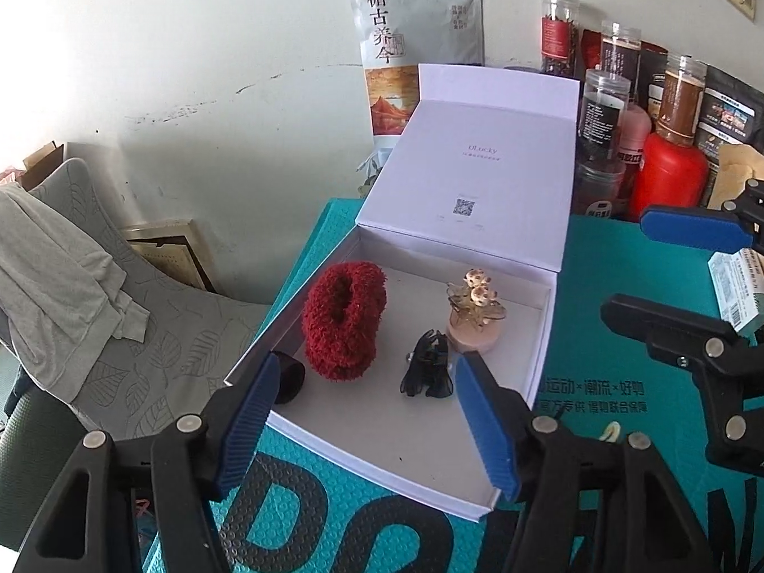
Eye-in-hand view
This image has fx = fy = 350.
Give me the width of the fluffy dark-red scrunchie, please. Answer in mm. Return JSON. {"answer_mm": 62}
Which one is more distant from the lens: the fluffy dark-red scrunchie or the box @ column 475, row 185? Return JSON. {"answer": "box"}
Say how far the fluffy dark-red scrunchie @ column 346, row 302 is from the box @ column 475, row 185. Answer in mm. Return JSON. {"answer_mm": 196}
